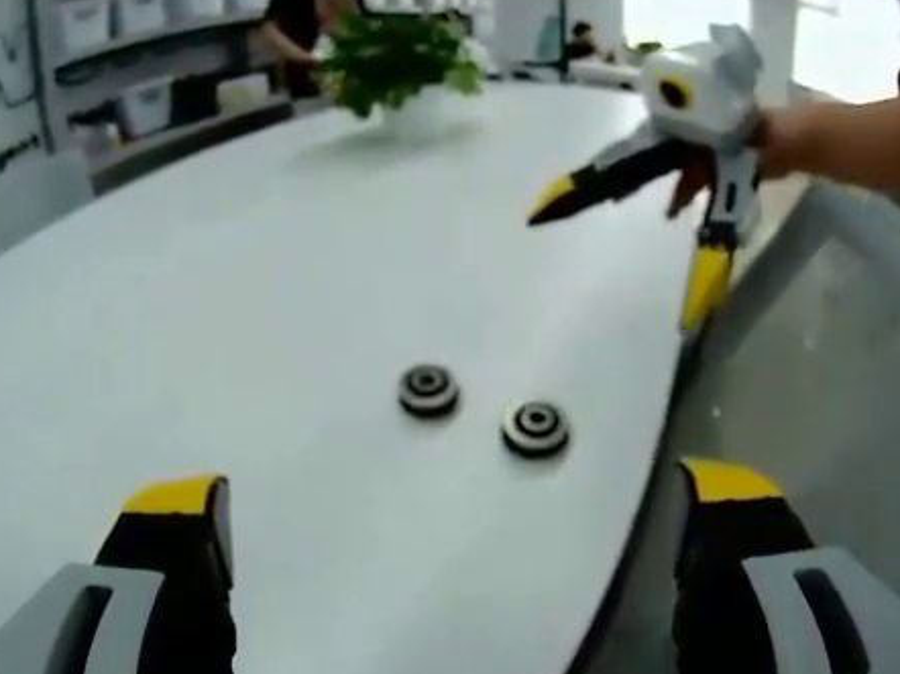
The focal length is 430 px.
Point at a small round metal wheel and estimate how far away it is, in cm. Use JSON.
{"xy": [430, 391], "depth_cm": 28.6}
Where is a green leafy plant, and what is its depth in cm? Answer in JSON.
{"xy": [389, 55], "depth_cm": 76.7}
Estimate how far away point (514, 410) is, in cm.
27.1
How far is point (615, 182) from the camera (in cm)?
30.0
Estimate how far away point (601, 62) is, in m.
3.48
